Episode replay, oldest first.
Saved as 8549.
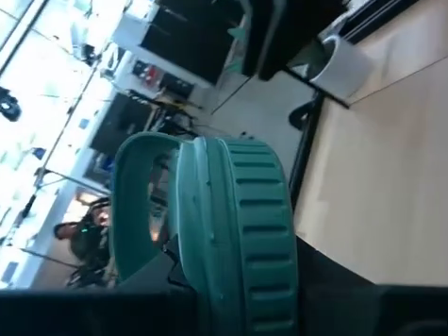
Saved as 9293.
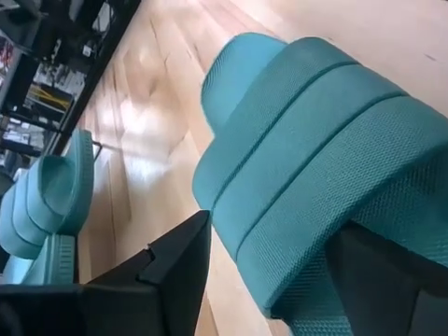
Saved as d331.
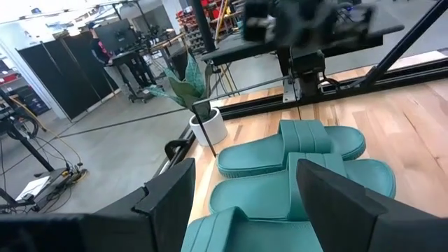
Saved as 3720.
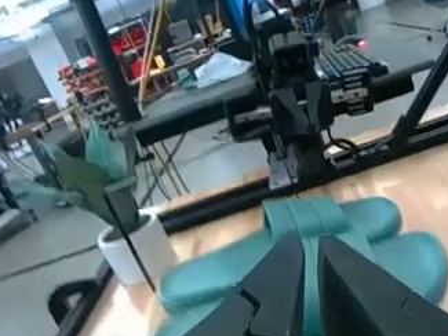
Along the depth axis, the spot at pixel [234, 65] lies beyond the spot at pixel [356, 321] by 120 cm.
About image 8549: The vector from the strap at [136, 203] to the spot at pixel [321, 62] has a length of 53 cm.
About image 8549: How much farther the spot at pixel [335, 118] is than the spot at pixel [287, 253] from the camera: 52 cm.
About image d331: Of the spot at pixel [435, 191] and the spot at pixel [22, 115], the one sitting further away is the spot at pixel [22, 115].
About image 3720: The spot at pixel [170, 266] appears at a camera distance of 70 cm.
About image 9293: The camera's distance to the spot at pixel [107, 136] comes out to 53 cm.
